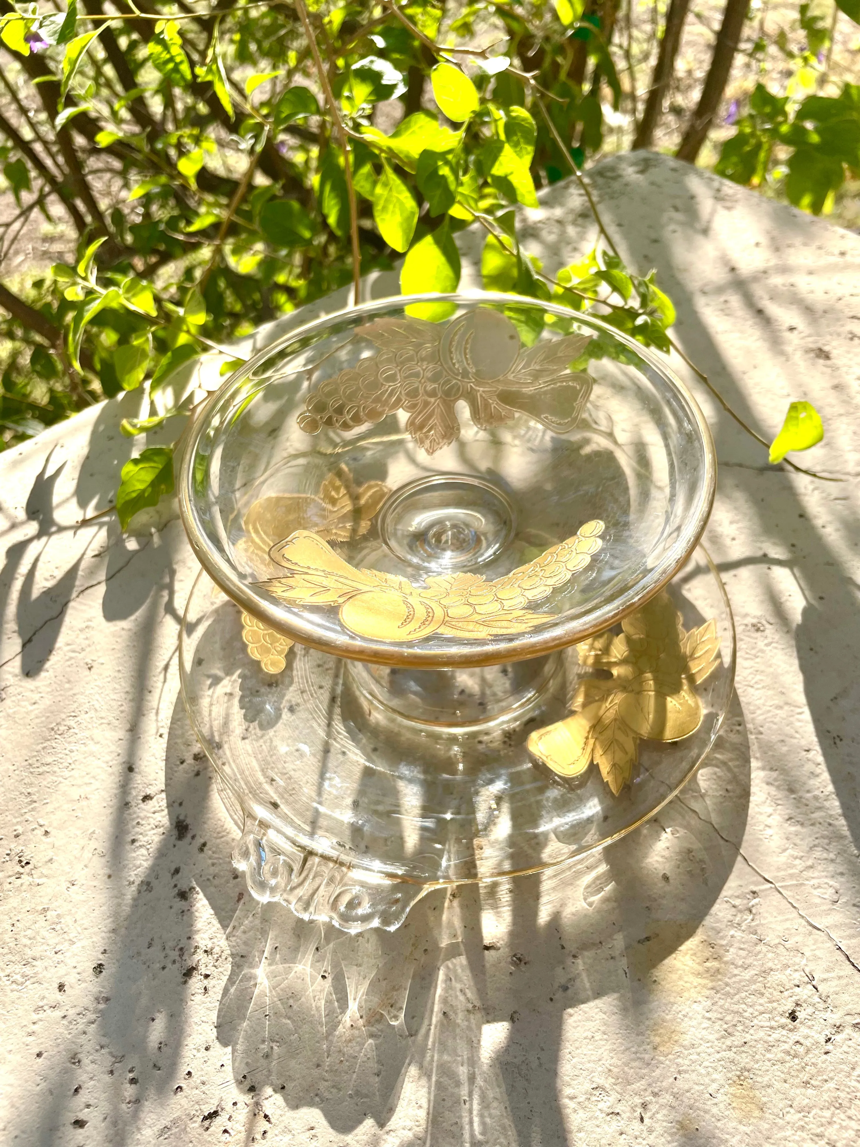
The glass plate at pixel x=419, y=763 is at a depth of 21.4 in.
